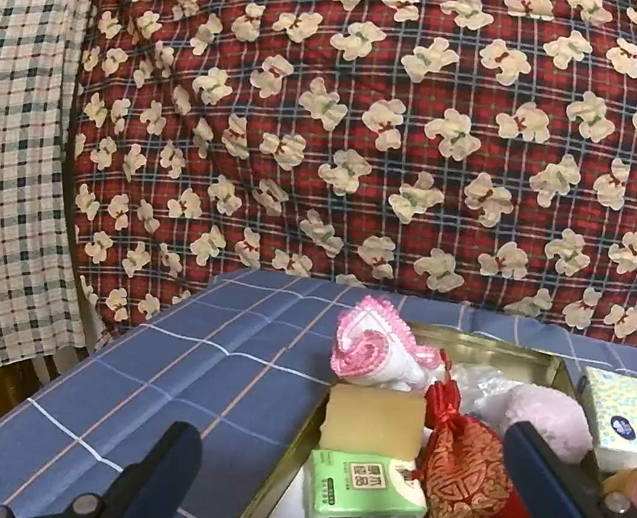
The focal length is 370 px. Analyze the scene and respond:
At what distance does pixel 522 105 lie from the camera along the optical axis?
415 millimetres

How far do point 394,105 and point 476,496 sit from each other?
0.474m

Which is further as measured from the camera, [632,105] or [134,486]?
[632,105]

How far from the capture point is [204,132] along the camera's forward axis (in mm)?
598

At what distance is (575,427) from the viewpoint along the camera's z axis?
0.180 metres

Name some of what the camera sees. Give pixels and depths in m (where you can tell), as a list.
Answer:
- green tissue packet [355, 490]: 0.175 m
- checked cloth [0, 168]
- yellow sponge block [370, 418]: 0.207 m
- pink-and-white crocheted cloth [370, 352]: 0.241 m

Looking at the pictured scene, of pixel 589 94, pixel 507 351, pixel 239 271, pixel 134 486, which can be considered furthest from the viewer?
pixel 239 271

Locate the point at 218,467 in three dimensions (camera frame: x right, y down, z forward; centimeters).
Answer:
(-7.4, 14.3, 22.1)

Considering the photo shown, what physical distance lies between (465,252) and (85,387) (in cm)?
50.4

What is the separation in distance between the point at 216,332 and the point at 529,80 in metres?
0.518

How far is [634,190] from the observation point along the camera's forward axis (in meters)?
0.382

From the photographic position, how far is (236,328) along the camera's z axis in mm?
422

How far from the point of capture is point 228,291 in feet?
1.770

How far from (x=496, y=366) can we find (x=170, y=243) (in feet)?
2.048

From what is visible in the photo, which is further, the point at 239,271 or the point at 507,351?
the point at 239,271

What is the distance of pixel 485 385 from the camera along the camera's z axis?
262mm

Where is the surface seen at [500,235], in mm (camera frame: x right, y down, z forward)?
(255, -41, 476)

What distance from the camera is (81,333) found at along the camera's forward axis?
2.481ft
